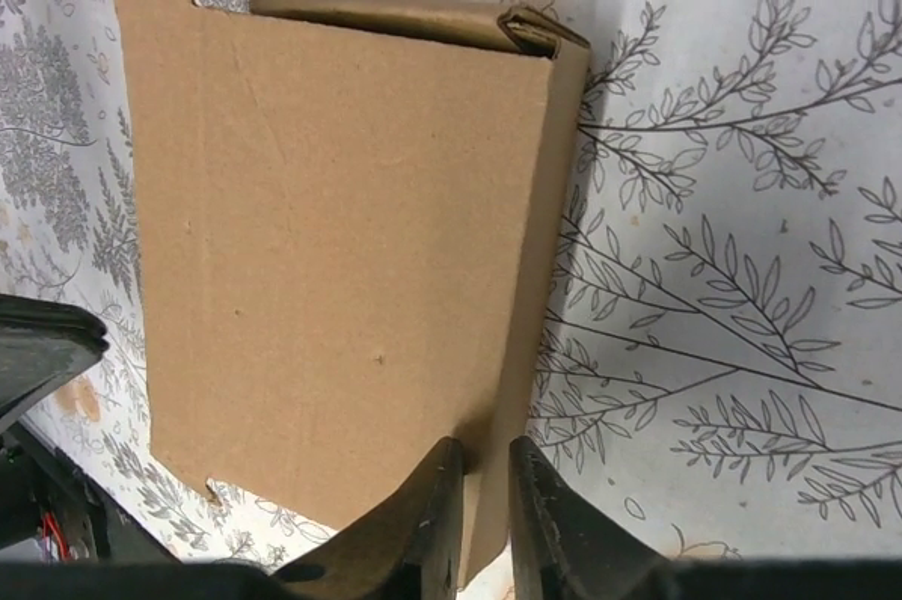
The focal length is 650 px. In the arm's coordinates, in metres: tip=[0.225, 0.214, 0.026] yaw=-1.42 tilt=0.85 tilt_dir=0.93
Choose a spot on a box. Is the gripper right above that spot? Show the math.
Box: pixel (356, 134)
Where the gripper would land: (485, 449)
Gap right in the image ≈ -0.023 m
Gap up in the image ≈ 0.068 m
Image right, in the arm's axes = (cos(yaw), sin(yaw)) = (cos(-1.42), sin(-1.42)) = (0.150, -0.989)
Image up, in the arm's axes = (-sin(yaw), cos(yaw)) = (0.989, 0.150)
Move = gap right × image right + gap up × image up = -0.023 × (0.150, -0.989) + 0.068 × (0.989, 0.150) = (0.064, 0.033) m
Target = tip + move = (0.225, 0.214) + (0.064, 0.033) = (0.289, 0.247) m
Distance to move = √(0.064² + 0.033²) = 0.072 m
Lined up (within 0.02 m)? 0.072 ≥ 0.02, so no
